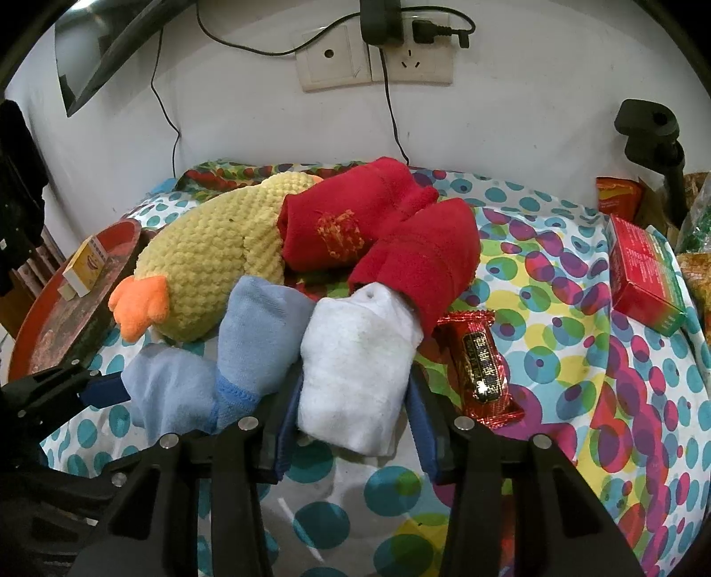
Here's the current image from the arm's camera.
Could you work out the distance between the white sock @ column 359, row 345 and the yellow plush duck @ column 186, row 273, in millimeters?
102 millimeters.
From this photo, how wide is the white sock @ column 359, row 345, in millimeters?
43 millimeters.
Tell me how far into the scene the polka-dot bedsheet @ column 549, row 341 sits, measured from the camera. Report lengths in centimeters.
13 centimeters.
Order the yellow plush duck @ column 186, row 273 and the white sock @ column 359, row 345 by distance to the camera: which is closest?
The white sock.
